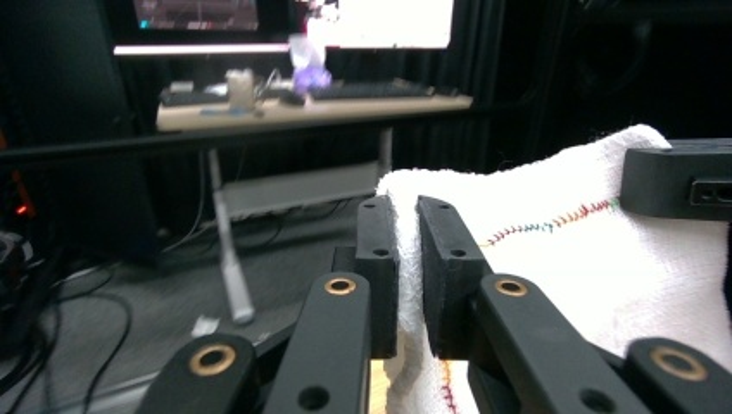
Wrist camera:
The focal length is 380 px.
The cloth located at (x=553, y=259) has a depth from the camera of 10.6 cm.
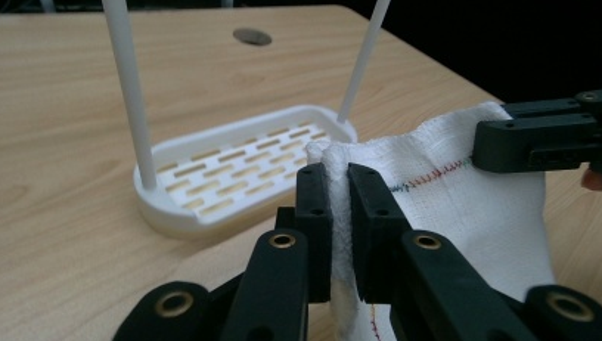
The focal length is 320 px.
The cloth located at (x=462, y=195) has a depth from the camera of 12.3 cm.
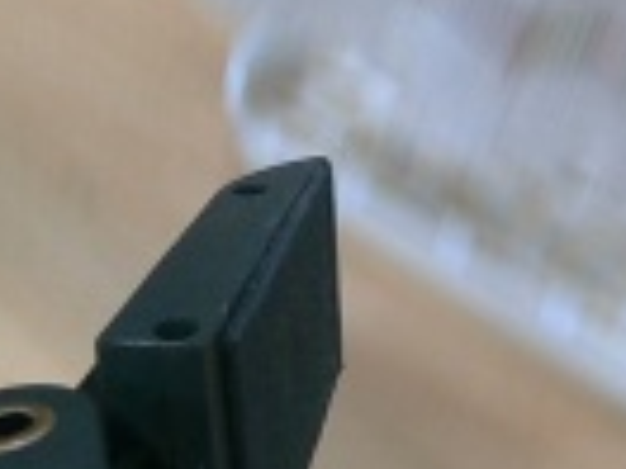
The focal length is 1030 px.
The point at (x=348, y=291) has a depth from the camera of 25.9 cm.
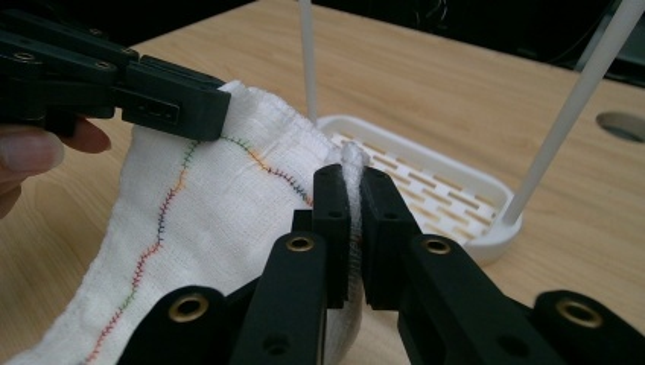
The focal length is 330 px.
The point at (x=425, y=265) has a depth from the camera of 6.5 cm.
